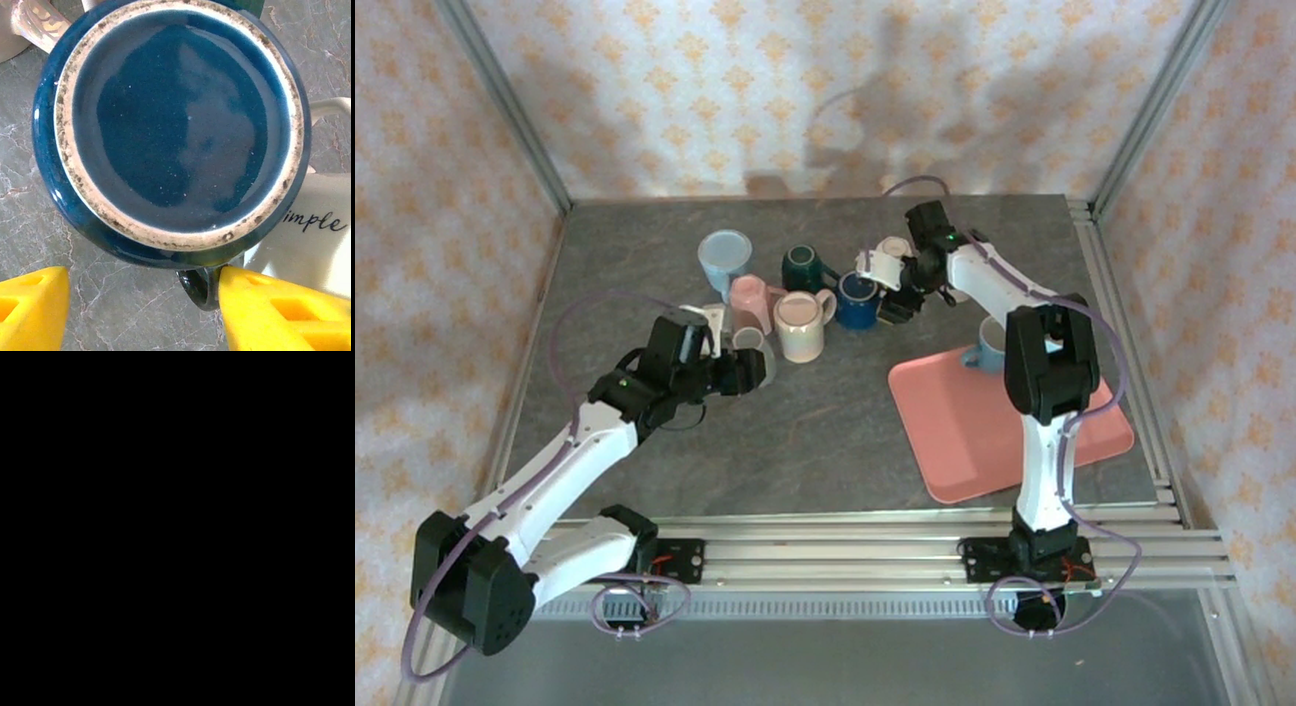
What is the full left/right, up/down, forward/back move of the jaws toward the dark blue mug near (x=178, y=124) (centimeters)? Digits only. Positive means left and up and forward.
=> [-0.9, 5.0, 0.7]
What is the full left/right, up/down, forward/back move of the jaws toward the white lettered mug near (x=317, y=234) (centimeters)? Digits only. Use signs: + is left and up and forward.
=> [-5.7, 1.4, 0.7]
